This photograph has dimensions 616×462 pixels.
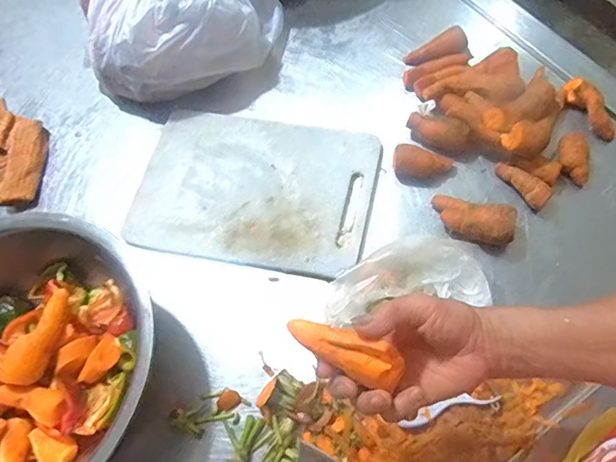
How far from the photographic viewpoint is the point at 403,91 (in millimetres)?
742

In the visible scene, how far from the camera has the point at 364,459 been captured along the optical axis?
1.688ft

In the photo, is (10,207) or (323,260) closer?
(323,260)

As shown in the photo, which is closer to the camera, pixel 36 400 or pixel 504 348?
pixel 504 348

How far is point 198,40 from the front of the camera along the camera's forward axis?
685 millimetres

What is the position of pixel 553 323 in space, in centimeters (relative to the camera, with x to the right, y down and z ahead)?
(20.6, 7.8, 37.4)

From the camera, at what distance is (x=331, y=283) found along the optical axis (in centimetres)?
61.5

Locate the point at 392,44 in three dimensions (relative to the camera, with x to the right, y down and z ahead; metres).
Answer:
(0.144, -0.316, 0.775)

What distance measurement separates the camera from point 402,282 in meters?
0.581

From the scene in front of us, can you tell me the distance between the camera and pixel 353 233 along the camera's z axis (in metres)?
0.640

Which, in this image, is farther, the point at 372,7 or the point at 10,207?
the point at 372,7

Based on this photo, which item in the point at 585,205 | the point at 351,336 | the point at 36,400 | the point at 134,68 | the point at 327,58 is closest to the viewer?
the point at 351,336

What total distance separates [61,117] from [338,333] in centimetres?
65.7

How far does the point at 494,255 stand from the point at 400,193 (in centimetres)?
15.5

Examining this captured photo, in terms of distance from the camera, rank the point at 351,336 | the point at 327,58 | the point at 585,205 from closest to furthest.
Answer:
the point at 351,336, the point at 585,205, the point at 327,58

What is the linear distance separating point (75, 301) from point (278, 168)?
326 millimetres

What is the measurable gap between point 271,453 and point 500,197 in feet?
1.490

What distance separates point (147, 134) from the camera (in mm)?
769

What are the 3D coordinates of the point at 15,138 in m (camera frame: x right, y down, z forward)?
(-0.456, -0.144, 0.749)

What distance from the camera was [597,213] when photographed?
628 millimetres

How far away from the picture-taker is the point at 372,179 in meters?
0.672

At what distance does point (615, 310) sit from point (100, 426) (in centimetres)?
54.9

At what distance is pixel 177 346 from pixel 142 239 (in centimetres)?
16.3
